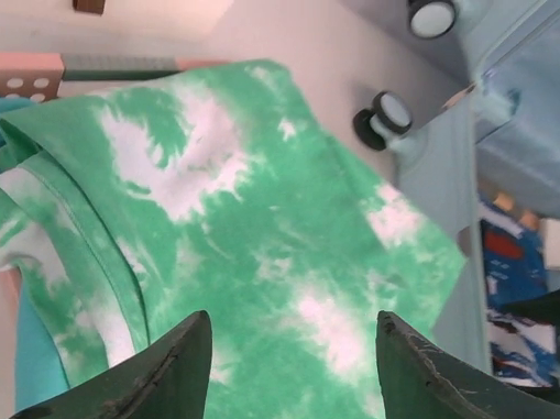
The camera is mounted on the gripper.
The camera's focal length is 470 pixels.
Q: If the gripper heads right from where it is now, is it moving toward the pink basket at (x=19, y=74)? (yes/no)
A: No
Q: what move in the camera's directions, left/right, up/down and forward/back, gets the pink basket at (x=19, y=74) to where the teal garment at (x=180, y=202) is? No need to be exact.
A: Right: 94mm, down: 75mm and forward: 8mm
